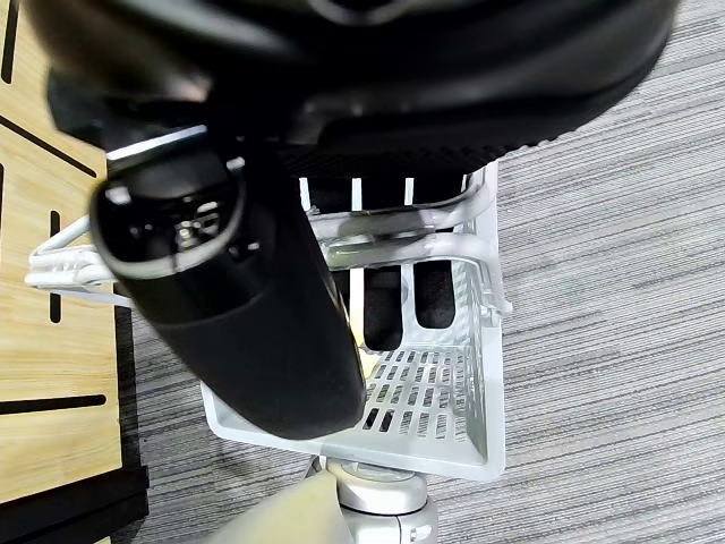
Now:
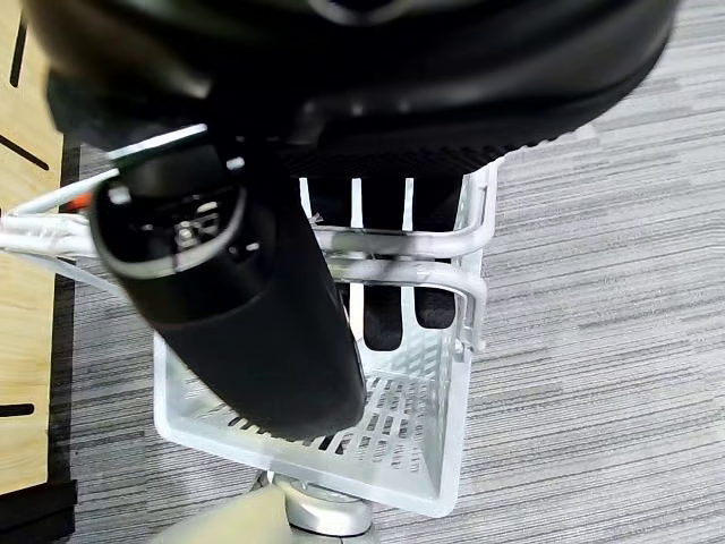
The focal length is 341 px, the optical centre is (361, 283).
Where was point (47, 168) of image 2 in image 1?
[95, 175]
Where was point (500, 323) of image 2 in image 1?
[548, 289]
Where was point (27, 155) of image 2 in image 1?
[77, 164]
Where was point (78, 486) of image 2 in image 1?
[149, 471]
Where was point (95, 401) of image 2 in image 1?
[158, 391]
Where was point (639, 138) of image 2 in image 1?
[682, 86]
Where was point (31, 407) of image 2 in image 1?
[103, 398]
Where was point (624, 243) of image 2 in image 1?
[676, 195]
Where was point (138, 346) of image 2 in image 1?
hidden
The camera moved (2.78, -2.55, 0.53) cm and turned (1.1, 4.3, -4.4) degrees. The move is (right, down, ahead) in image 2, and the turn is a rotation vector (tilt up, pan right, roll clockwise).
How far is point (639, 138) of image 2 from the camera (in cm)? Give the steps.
In image 1: (682, 86)
Lens distortion: small
Corrected for the turn = (682, 86) rotated by (-1.1, -4.3, 4.4) degrees = (647, 129)
Parallax in y = 129 − 138 = -9 px, too small to triangulate
Depth by eye ≈ 67.4 cm
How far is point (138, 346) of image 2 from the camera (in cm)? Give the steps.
In image 1: hidden, so can't triangulate
Depth by eye ≈ 64.1 cm
